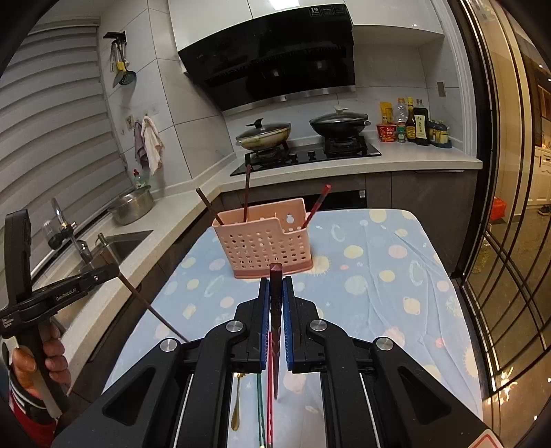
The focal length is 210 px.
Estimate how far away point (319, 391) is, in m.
0.24
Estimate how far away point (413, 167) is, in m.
0.74
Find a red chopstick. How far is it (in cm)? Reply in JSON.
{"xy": [328, 187], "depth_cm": 32.8}
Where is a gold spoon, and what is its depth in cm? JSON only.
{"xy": [236, 413], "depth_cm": 22.5}
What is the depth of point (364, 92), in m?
1.07
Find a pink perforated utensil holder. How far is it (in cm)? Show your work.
Location: (272, 235)
Opposite edges: (223, 248), (307, 233)
Span in the image = √((307 − 223)² + (248 − 233)²) = 85 px
Actual span ≈ 17.7 cm
Depth = focal length × actual span ÷ span in the image = 210 × 17.7 ÷ 85 = 43.7 cm
